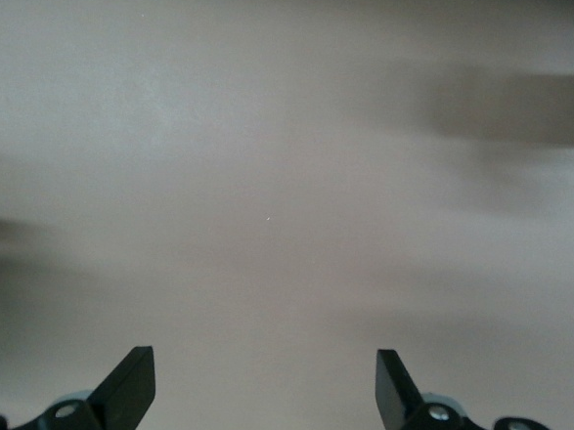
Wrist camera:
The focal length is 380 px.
Which is the more faraway one, point <109, 215> or point <117, 386>? Format: JSON
Answer: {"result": "point <109, 215>"}
What depth would a depth sensor at the camera report for point <364, 319> (cm)? Format: JSON
Answer: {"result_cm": 55.9}
For this image, determine the depth of point <119, 227>. Report lengths in cm. Format: JSON
Answer: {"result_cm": 56.3}
What depth does the camera see point <99, 159> at (cm)? Format: JSON
Answer: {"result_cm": 55.4}
Give the 3D distance separating point <364, 319> and point <84, 143>. Report lengths in cm. Format: JSON
Answer: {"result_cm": 48.4}
Please report the distance between the lens and point <84, 143>. Report lengths in cm. Format: JSON
Answer: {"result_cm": 55.2}
How far is point <234, 33> from where the picture was taken (cm)? Format: JSON
Answer: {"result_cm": 52.4}
